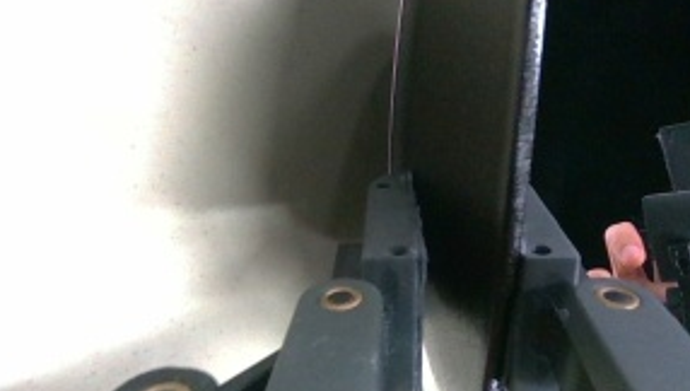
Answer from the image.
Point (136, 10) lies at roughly 3.4 inches from the camera.
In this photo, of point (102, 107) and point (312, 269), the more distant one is point (312, 269).
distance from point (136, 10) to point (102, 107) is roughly 0.7 inches
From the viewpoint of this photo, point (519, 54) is 2.7 inches away.
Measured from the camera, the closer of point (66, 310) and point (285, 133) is point (66, 310).
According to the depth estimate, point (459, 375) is 3.5 inches from the camera.
